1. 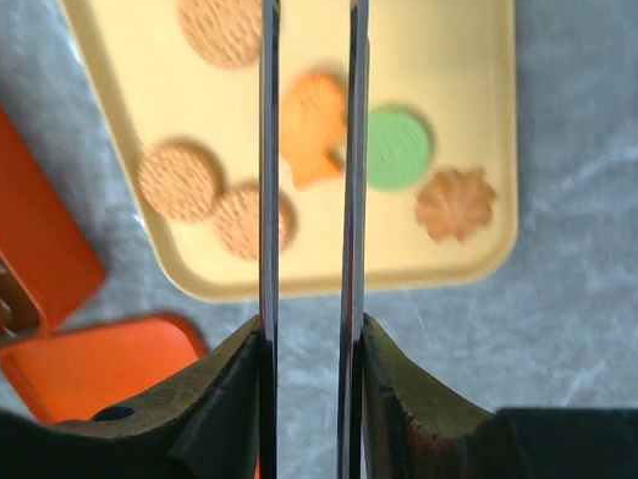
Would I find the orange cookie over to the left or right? left
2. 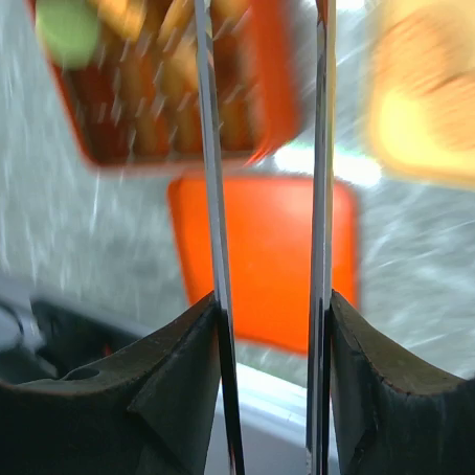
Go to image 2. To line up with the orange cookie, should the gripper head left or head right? right
